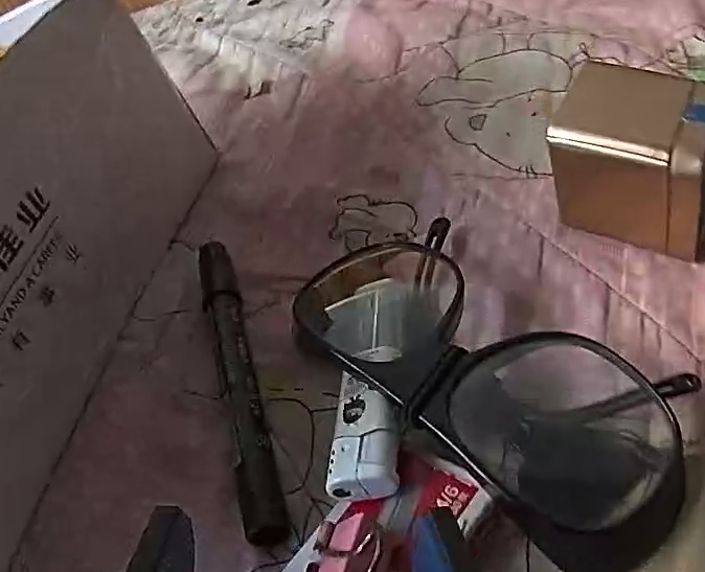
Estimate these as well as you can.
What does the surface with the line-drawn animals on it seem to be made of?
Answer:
Quilted fabric
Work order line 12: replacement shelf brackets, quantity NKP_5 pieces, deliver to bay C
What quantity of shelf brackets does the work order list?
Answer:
NKP_5 pieces
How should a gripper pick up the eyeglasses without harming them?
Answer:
Gently by the frame, avoiding the lenses
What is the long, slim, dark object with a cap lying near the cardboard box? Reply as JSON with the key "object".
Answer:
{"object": "marker pen"}
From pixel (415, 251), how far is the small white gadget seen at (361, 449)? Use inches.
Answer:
3.4 inches.
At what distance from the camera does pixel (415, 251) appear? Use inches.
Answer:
9.0 inches.
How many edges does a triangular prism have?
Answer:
Nine edges
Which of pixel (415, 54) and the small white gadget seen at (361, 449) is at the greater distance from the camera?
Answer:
Pixel (415, 54).
